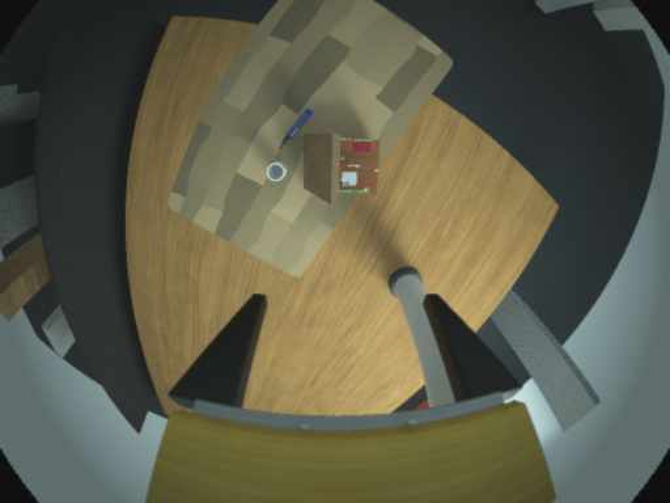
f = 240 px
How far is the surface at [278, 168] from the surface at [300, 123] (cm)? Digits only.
10

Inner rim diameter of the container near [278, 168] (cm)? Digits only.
3

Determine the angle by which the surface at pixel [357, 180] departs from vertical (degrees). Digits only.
90

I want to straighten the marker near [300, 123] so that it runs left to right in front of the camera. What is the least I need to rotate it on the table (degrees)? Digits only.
50

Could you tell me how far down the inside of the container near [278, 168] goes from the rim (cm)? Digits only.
3

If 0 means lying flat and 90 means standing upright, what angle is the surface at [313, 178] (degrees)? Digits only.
67

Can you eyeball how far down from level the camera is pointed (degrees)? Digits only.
62

